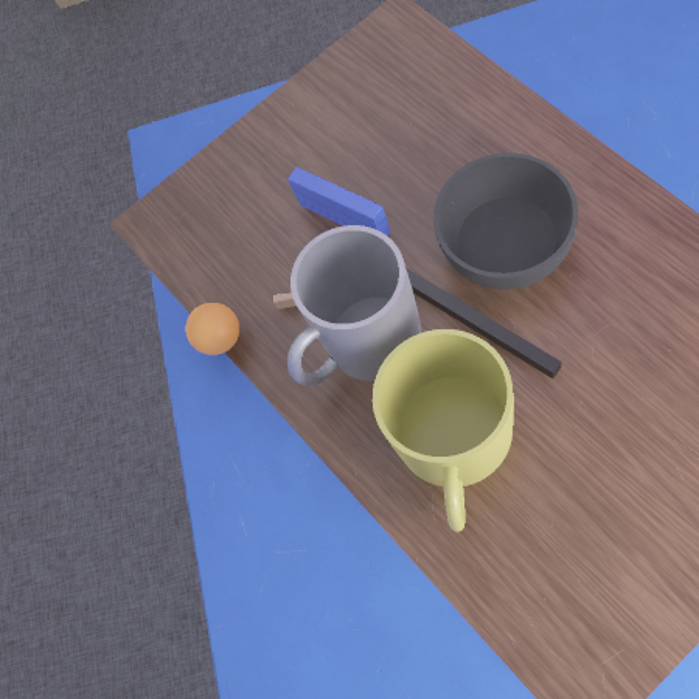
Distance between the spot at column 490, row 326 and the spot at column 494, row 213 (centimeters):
11.0 cm
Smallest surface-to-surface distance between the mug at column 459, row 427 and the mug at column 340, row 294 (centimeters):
1.4 cm
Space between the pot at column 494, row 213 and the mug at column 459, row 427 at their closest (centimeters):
6.4 cm
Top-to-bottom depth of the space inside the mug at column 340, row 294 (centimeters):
10.6 cm
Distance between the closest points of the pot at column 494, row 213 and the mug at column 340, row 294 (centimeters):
3.9 cm
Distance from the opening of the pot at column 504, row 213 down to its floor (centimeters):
4.2 cm
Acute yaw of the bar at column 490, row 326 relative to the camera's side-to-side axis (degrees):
39 deg
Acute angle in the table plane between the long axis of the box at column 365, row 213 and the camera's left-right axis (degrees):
33 deg
